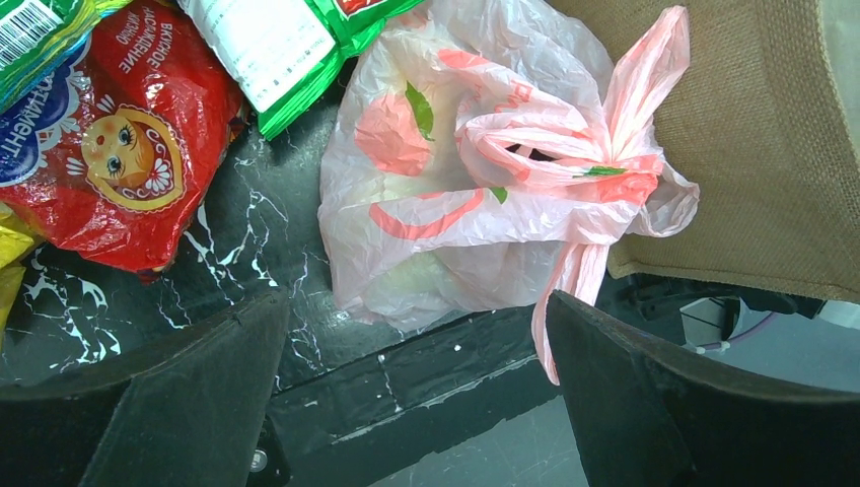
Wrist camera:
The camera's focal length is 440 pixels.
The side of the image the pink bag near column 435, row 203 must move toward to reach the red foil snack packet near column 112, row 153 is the left.
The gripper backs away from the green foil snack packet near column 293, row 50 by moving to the right.
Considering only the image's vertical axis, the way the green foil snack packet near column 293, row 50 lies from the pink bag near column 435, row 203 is up.
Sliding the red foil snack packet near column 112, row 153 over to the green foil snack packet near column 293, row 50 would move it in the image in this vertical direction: up.
